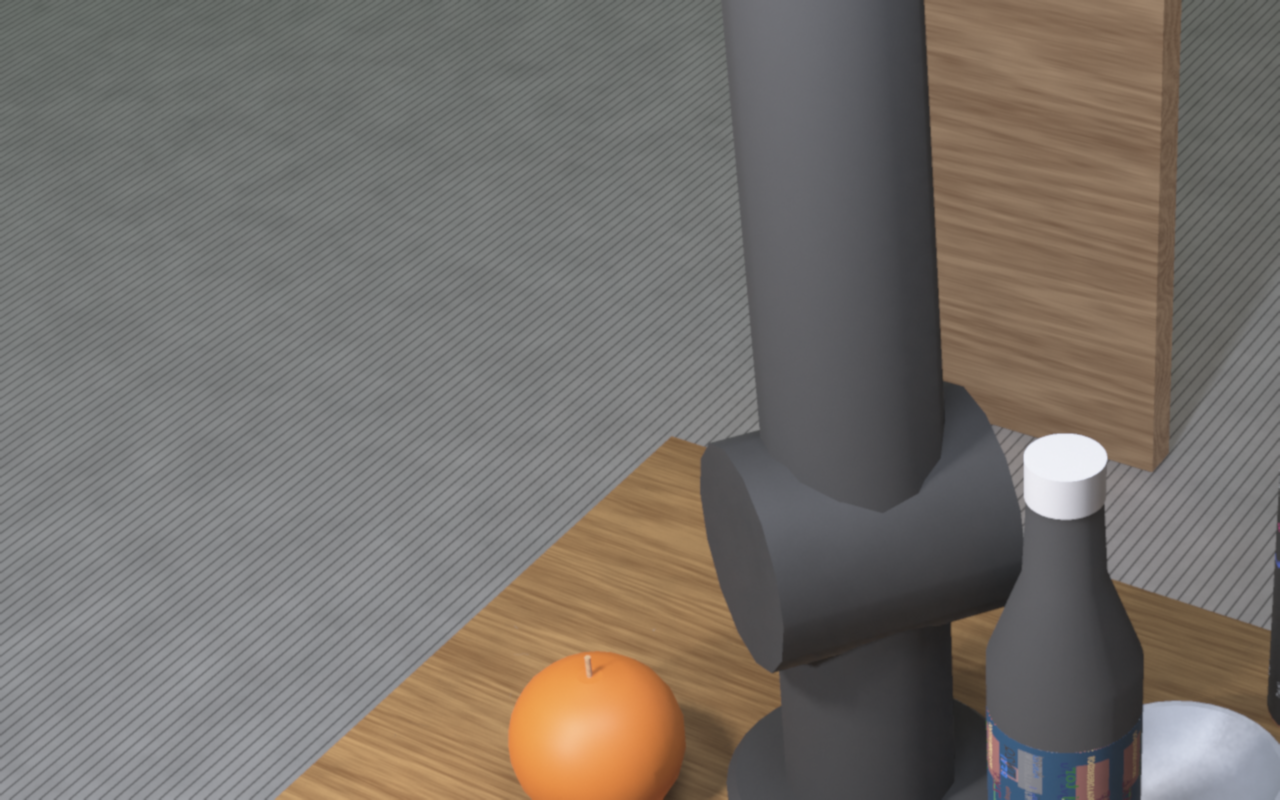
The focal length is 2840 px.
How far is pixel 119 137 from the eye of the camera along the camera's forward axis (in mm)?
3210

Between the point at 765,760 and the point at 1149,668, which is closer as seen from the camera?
the point at 765,760

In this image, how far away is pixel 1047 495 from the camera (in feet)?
3.371

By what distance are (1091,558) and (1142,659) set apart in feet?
0.192

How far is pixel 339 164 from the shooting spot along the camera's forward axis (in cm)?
311.6

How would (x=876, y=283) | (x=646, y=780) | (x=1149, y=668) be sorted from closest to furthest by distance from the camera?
1. (x=876, y=283)
2. (x=646, y=780)
3. (x=1149, y=668)

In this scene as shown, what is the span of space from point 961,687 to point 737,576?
20.4cm

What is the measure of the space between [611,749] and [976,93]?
1329 millimetres

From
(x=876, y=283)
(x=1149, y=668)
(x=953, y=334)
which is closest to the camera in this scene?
(x=876, y=283)

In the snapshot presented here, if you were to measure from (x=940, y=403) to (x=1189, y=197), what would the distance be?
1.895 m

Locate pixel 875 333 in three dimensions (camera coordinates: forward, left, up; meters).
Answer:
(1.038, -0.086, 0.024)

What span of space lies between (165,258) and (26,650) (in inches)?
25.42

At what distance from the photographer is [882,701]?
3.703 feet

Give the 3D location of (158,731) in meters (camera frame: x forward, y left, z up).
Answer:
(2.342, 0.397, -0.273)

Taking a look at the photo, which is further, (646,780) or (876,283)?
(646,780)

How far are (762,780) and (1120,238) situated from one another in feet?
4.261

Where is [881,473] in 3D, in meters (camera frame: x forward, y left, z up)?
(1.069, -0.091, -0.028)

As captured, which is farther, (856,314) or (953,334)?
(953,334)

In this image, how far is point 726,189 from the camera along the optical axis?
3002 millimetres

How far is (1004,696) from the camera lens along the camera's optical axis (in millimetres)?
1075

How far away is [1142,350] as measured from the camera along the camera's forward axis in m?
2.456

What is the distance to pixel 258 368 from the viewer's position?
9.144 ft

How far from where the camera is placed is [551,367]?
2.746 metres
